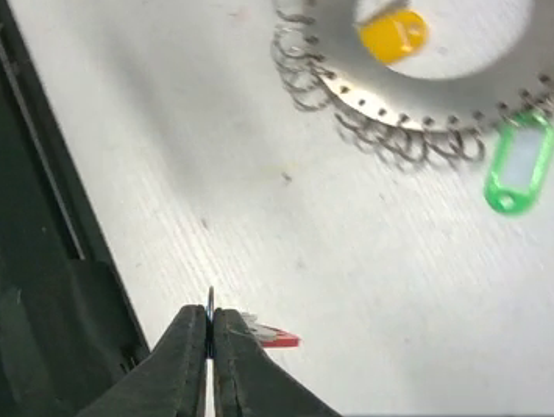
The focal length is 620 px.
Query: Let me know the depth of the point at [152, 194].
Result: 340 millimeters
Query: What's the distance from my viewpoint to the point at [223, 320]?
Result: 131 millimeters
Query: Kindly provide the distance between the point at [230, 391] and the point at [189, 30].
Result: 300 millimeters
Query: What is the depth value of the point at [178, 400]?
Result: 86 millimeters
